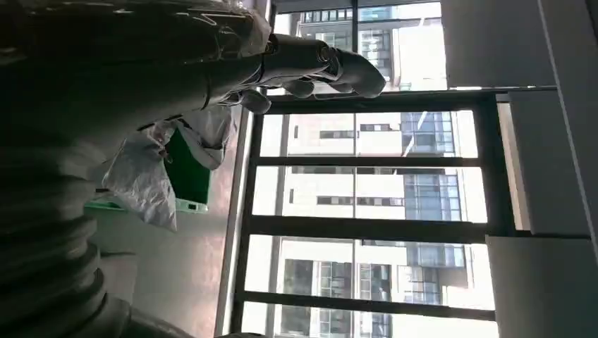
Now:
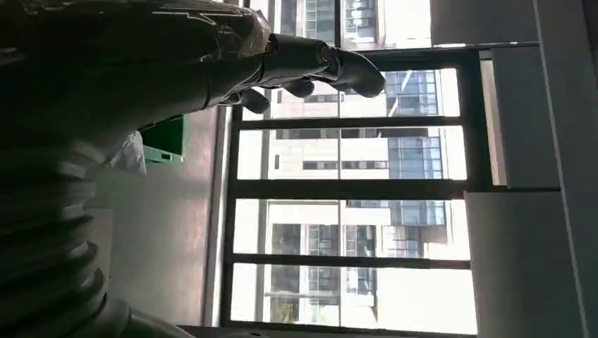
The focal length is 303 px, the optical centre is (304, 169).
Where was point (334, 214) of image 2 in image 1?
[348, 251]
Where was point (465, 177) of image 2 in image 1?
[485, 220]
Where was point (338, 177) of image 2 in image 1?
[353, 215]
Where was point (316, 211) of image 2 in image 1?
[330, 248]
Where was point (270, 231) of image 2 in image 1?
[282, 268]
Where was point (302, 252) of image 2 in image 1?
[313, 291]
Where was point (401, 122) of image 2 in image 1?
[418, 162]
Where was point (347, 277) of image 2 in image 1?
[360, 319]
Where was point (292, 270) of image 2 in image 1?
[303, 309]
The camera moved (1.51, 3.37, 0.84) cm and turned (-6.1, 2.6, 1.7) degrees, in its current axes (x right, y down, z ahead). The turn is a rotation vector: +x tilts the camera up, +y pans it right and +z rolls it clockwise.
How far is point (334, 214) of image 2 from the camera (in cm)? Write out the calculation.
In image 1: (348, 251)
Lens distortion: small
Corrected for the turn = (348, 251) rotated by (6.1, -2.6, -1.7) degrees = (335, 216)
Disparity in y = 216 - 214 = 2 px, too small to triangulate
Estimated depth: about 258.3 cm
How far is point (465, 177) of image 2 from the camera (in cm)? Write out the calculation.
In image 1: (485, 220)
Lens distortion: small
Corrected for the turn = (485, 220) rotated by (6.1, -2.6, -1.7) degrees = (466, 181)
Disparity in y = 181 - 177 = 4 px, too small to triangulate
Estimated depth: about 241.4 cm
